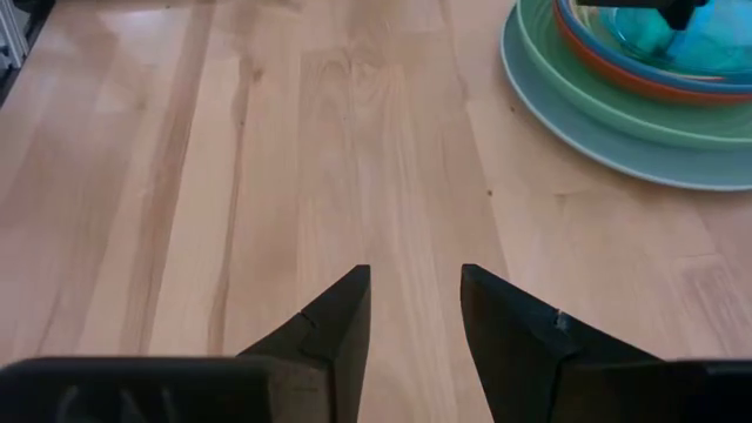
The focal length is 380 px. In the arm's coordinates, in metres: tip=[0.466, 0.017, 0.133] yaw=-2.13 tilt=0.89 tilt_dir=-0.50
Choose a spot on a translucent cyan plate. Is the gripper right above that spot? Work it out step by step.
Translucent cyan plate: pixel (706, 51)
Where the gripper would land: (412, 360)
Offset right in the image: about 0.233 m
Offset up in the image: about 0.214 m
Image right, in the arm's axes = (cos(yaw), sin(yaw)) = (cos(-2.13), sin(-2.13)) = (-0.531, -0.848)
Image up, in the arm's axes = (-sin(yaw), cos(yaw)) = (0.848, -0.531)
Move = offset right * image right + offset up * image up = 0.233 * (-0.531, -0.848) + 0.214 * (0.848, -0.531) = (0.058, -0.311) m
Goal = tip + move = (0.466, 0.017) + (0.058, -0.311) = (0.524, -0.294) m
Length of the move = sqrt(0.058^2 + (-0.311)^2) = 0.316 m
Lined up (within 0.02 m)? 0.316 >= 0.02, so no
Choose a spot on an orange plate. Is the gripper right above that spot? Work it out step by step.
Orange plate: pixel (649, 88)
Where the gripper would land: (412, 360)
Offset right in the image: about 0.173 m
Offset up in the image: about 0.171 m
Image right, in the arm's axes = (cos(yaw), sin(yaw)) = (cos(-2.13), sin(-2.13)) = (-0.531, -0.848)
Image up, in the arm's axes = (-sin(yaw), cos(yaw)) = (0.848, -0.531)
Move = offset right * image right + offset up * image up = 0.173 * (-0.531, -0.848) + 0.171 * (0.848, -0.531) = (0.053, -0.238) m
Goal = tip + move = (0.466, 0.017) + (0.053, -0.238) = (0.519, -0.221) m
Length of the move = sqrt(0.053^2 + (-0.238)^2) = 0.244 m
Lined up (within 0.02 m)? 0.244 >= 0.02, so no
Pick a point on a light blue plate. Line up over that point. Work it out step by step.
Light blue plate: pixel (696, 169)
Where the gripper would land: (412, 360)
Offset right in the image: about 0.197 m
Offset up in the image: about 0.116 m
Image right, in the arm's axes = (cos(yaw), sin(yaw)) = (cos(-2.13), sin(-2.13)) = (-0.531, -0.848)
Image up, in the arm's axes = (-sin(yaw), cos(yaw)) = (0.848, -0.531)
Move = offset right * image right + offset up * image up = 0.197 * (-0.531, -0.848) + 0.116 * (0.848, -0.531) = (-0.006, -0.229) m
Goal = tip + move = (0.466, 0.017) + (-0.006, -0.229) = (0.460, -0.212) m
Length of the move = sqrt((-0.006)^2 + (-0.229)^2) = 0.229 m
Already lined up (within 0.02 m)? 0.229 >= 0.02, so no
